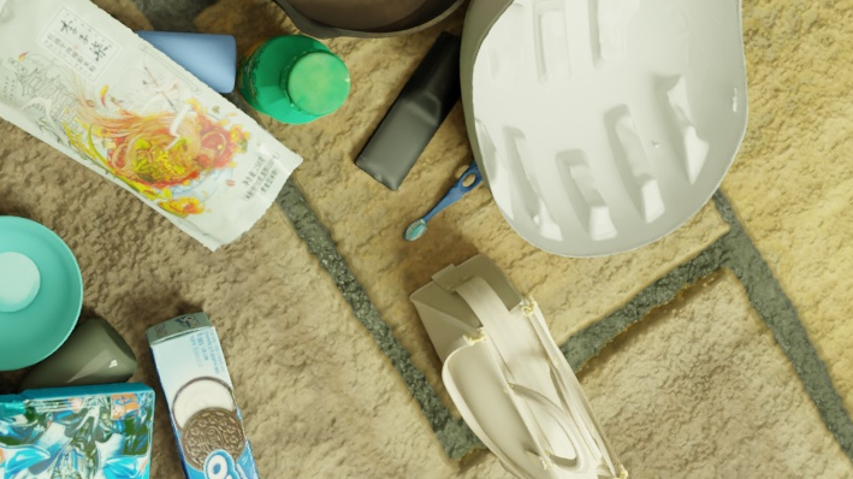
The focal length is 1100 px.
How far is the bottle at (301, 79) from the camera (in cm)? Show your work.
Edges: (237, 84), (351, 84)
Physical size: about 8.6 cm
Apparent size = 351 - 237 = 114 px
Depth = focal length * physical size / apparent size = 1100 * 8.6 / 114 = 83.0 cm
